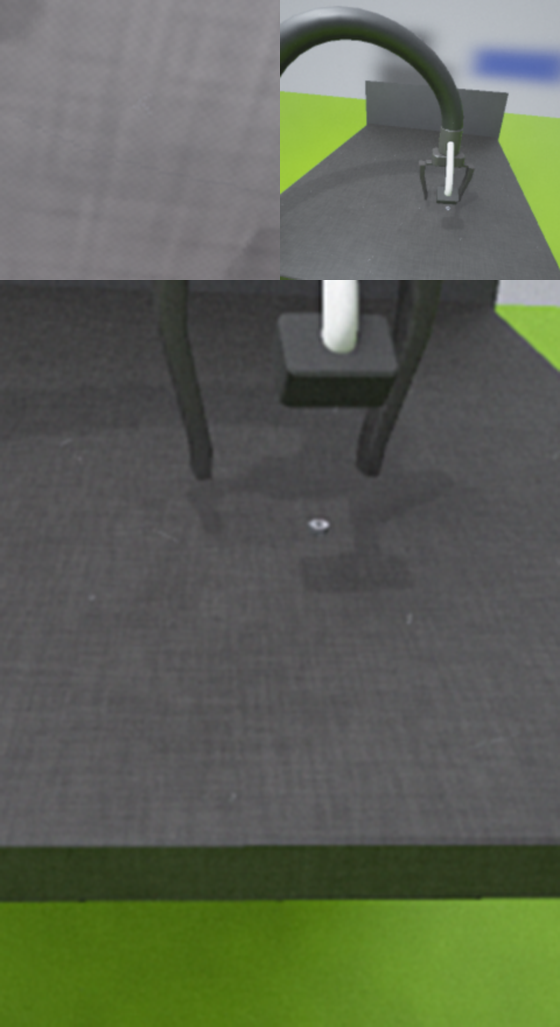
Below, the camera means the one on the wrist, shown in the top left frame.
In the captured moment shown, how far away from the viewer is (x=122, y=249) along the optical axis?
152 millimetres

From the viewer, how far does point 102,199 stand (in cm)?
14.5

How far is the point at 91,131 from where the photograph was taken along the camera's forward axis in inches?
5.38

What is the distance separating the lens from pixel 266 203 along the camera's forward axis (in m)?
0.147

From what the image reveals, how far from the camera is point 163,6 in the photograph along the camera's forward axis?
4.91 inches

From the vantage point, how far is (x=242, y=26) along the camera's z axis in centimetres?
12.7
